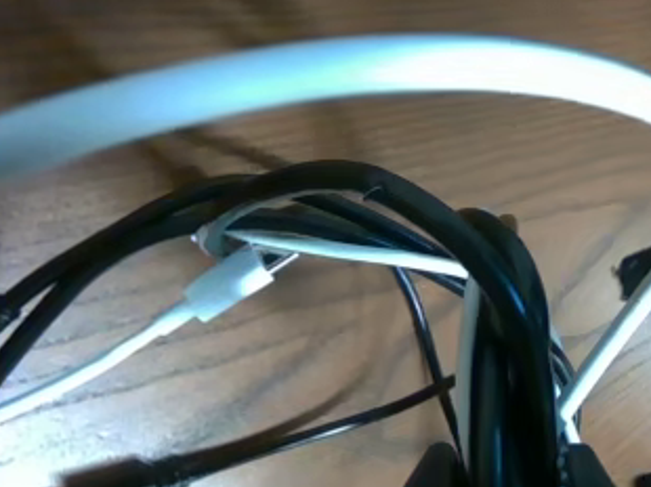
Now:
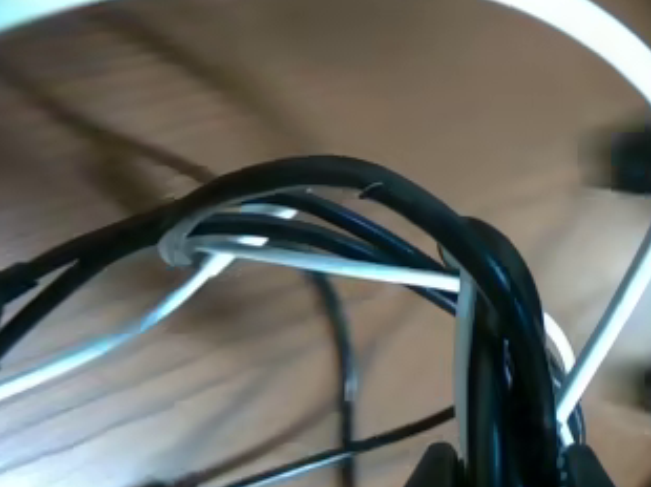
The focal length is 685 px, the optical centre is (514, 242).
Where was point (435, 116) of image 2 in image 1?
[512, 114]
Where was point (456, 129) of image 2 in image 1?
[529, 129]
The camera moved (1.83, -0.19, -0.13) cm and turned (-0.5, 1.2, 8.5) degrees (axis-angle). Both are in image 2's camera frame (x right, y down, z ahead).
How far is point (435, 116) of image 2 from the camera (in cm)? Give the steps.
Match in image 1: (512, 114)
Lens distortion: small
Without the rotation = (512, 114) rotated by (0.5, -1.2, -8.5) degrees = (478, 111)
Shift in x = 478 − 435 = 43 px
Pixels from centre = 478 − 514 = -36 px
Depth = (focal length × move right − pixels from centre × move ahead) / shift = (685 × 1.83 − (-36) × (-0.13)) / 43 = (1253.55 − 4.68) / 43 = 1248.87 / 43 = 29.0 cm
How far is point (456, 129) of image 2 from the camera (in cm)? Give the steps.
Match in image 1: (529, 129)
Lens distortion: small
Without the rotation = (529, 129) rotated by (0.5, -1.2, -8.5) degrees = (497, 123)
Shift in x = 497 − 456 = 41 px
Pixels from centre = 497 − 514 = -17 px
Depth = (focal length × move right − pixels from centre × move ahead) / shift = (685 × 1.83 − (-17) × (-0.13)) / 41 = (1253.55 − 2.21) / 41 = 1251.34 / 41 = 30.5 cm
